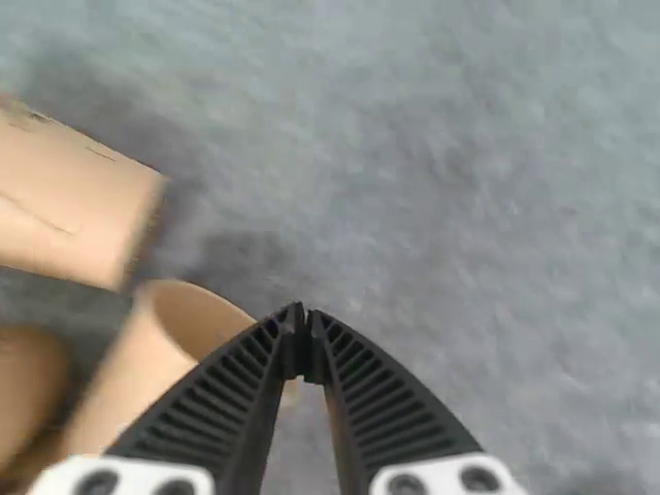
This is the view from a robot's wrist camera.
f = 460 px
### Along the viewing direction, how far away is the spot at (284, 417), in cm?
23.0

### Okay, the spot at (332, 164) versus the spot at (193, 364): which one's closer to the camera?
spot at (193, 364)

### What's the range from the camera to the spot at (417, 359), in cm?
23.8

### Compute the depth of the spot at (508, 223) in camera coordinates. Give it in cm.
24.6

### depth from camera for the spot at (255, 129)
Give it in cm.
22.9

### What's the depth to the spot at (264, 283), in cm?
22.8

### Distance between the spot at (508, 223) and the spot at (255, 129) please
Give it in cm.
13.9

